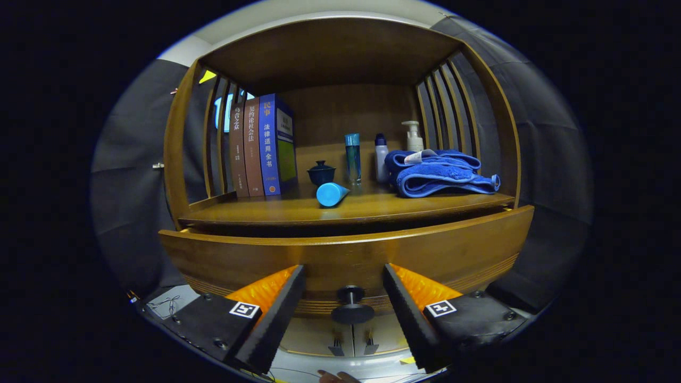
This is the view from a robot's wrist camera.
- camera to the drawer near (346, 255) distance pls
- That's 13.0 cm.
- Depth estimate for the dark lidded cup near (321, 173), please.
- The dark lidded cup near (321, 173) sits about 39.3 cm away.
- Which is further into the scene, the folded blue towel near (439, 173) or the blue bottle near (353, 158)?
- It's the blue bottle.
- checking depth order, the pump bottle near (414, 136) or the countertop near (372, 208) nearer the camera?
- The countertop is closest.
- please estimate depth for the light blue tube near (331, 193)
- The depth is 21.9 cm.
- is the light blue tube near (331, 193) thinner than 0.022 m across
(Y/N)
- N.
